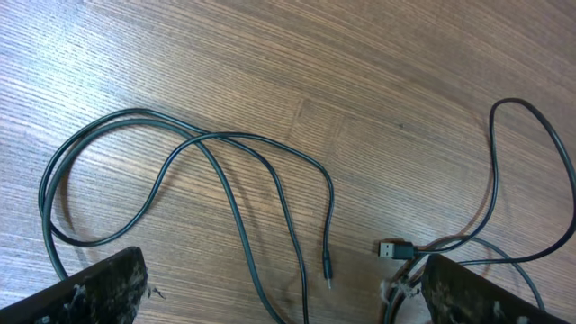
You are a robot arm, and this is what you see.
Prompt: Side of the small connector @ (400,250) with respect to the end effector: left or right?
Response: right

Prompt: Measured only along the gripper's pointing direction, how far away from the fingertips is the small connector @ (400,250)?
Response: ~5 inches

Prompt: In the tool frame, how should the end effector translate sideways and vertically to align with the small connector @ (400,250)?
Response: 4 inches right, 4 inches down

